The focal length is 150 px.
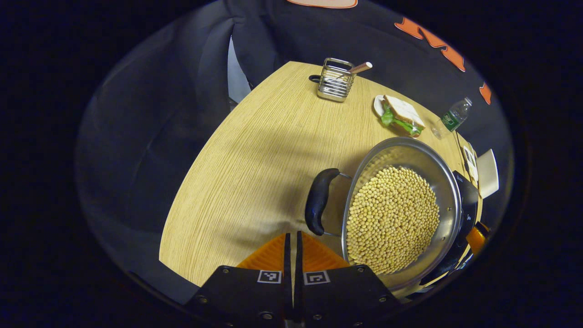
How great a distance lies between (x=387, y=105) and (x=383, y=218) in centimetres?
30.8

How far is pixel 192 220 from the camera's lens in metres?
0.169

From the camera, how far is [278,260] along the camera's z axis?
8.3cm

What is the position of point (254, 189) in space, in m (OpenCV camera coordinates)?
(-0.052, 0.038, 0.205)

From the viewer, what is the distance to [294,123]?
27.1 cm

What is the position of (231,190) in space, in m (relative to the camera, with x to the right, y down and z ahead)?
(-0.088, 0.040, 0.200)

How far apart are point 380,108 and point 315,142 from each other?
23.7cm

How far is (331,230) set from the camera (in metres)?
0.181

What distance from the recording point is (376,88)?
14.61 inches

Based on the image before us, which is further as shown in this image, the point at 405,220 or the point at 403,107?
the point at 403,107

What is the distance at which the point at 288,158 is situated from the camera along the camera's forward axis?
23.4 cm

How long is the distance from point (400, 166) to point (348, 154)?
103 millimetres

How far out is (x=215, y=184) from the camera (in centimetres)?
20.3

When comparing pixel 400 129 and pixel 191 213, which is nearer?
pixel 191 213

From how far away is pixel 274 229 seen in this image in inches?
7.07

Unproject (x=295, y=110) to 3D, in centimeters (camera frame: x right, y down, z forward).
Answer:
(1.1, -13.6, 29.0)

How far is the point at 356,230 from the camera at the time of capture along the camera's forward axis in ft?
0.551

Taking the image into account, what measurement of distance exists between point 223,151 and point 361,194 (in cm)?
23.7

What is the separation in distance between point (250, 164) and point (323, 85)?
25.7 cm

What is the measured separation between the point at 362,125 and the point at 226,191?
0.302 m

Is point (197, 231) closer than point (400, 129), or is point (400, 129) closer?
point (197, 231)
